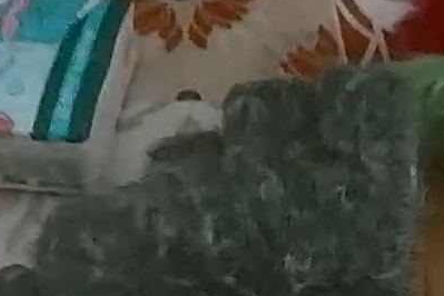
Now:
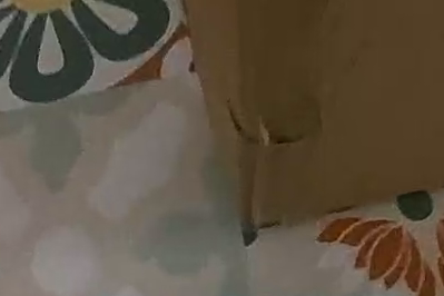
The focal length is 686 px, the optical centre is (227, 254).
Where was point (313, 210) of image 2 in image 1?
out of view
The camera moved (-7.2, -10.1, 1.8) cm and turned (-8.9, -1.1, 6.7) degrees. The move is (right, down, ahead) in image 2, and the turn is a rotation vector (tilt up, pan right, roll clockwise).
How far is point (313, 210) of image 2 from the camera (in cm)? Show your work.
Match in image 1: out of view, so can't triangulate
Depth by eye: about 16.6 cm
